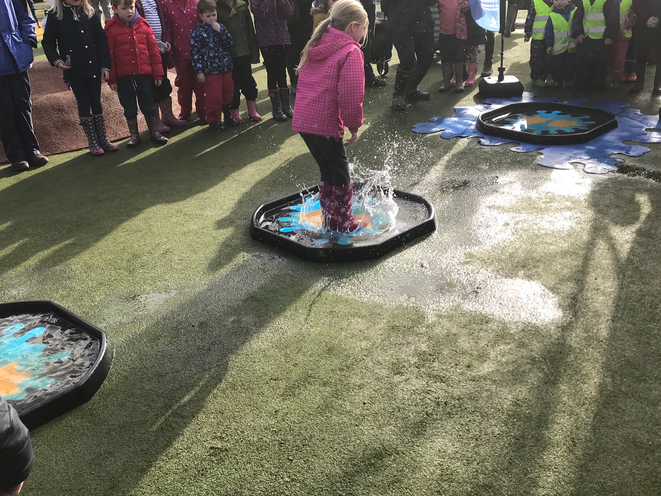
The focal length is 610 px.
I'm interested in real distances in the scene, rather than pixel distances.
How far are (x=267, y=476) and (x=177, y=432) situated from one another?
0.54 m

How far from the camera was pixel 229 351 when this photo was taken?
10.9ft

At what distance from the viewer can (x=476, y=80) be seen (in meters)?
9.02

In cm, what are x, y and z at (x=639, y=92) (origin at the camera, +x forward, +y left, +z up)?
(761, -383, 193)

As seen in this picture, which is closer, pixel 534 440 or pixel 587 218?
pixel 534 440

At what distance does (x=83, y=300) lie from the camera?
12.9 feet

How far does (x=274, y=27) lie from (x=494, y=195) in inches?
146

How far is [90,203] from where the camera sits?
5.47 meters

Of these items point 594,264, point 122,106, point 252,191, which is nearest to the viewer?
point 594,264

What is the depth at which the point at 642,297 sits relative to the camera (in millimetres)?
3475

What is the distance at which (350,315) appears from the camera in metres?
3.55

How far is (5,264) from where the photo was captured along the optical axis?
4.45 meters

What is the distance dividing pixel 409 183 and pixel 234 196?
1582 mm

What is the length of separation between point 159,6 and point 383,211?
4.03 metres

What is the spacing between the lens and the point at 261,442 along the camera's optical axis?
266cm

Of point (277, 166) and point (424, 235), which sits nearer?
point (424, 235)

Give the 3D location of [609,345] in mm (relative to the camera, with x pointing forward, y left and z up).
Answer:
(3112, -1426, -497)

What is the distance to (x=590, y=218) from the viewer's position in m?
4.48

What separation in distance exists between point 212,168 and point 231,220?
4.55 ft

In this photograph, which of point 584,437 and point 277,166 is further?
point 277,166

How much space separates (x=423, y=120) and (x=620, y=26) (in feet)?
9.42

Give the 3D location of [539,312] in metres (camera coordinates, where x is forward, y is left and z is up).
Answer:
(3.45, -1.18, -0.37)

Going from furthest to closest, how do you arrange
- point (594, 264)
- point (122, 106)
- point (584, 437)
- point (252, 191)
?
point (122, 106)
point (252, 191)
point (594, 264)
point (584, 437)
